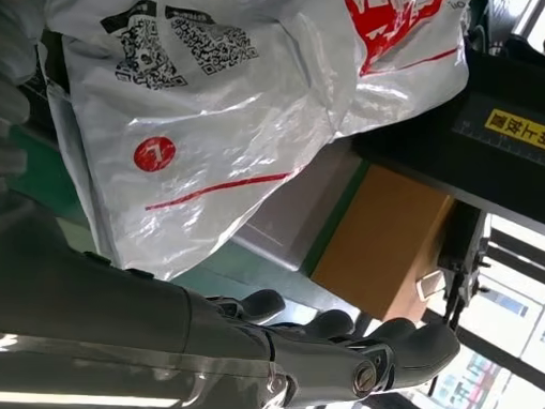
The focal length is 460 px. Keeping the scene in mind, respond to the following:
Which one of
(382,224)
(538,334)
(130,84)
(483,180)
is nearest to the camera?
(130,84)

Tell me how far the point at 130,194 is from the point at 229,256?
219 millimetres

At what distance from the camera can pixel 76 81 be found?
20.6 centimetres

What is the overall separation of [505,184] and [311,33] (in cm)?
27.3

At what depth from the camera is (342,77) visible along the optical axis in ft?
0.872

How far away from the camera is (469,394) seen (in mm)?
2575

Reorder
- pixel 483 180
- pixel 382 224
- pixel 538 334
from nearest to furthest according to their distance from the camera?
pixel 483 180 → pixel 382 224 → pixel 538 334

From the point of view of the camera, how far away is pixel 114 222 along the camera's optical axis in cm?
26.1

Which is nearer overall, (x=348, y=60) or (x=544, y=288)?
(x=348, y=60)

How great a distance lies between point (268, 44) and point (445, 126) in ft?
0.933

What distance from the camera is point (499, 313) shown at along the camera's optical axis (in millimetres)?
2663

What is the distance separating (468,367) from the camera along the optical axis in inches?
103.44

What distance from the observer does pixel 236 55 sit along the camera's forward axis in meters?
0.228

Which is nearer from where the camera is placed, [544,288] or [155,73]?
[155,73]

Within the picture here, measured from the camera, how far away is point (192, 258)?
0.997 feet

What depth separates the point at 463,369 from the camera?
8.644ft

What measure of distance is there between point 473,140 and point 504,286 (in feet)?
8.674

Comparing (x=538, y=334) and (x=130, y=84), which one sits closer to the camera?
(x=130, y=84)

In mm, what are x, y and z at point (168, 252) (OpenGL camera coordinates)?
(-62, -29, -292)

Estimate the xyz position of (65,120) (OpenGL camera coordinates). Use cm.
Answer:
(-9.4, 3.9, -22.6)

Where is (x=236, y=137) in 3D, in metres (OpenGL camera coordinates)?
(-0.018, 0.035, -0.247)

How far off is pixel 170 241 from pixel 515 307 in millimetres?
2872

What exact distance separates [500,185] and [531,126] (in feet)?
0.218
